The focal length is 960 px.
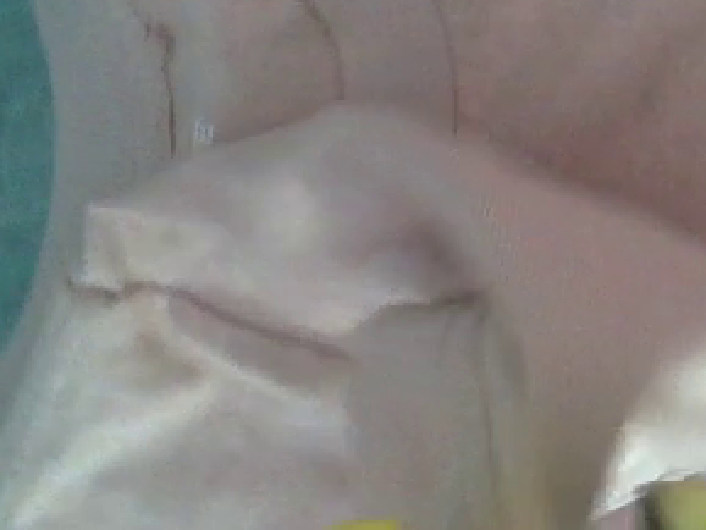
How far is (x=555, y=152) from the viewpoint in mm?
179

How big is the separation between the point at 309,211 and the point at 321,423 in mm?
42

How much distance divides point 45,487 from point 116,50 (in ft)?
0.303

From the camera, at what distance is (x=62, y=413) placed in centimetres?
21.0

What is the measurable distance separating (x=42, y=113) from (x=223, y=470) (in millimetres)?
83

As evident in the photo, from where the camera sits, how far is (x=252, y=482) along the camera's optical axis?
0.663 feet

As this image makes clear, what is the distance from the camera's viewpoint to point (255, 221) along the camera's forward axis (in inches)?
7.29

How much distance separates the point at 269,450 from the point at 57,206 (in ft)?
0.229

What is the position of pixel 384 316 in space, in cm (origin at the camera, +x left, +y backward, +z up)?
(-0.6, -18.3, -0.9)

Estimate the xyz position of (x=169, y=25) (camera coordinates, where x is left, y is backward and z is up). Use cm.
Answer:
(3.6, -19.7, 4.8)

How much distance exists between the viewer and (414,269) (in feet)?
0.580

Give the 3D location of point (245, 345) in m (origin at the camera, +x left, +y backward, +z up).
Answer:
(0.020, -0.195, -0.015)

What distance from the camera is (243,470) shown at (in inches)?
7.96

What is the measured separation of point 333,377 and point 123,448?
4.9 centimetres

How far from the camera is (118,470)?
21.2cm

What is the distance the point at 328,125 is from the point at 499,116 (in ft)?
0.106

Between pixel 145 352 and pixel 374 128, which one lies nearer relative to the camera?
pixel 374 128

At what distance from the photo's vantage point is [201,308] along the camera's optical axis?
0.196 metres

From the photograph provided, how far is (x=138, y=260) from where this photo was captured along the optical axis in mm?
195

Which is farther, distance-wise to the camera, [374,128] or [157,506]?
[157,506]
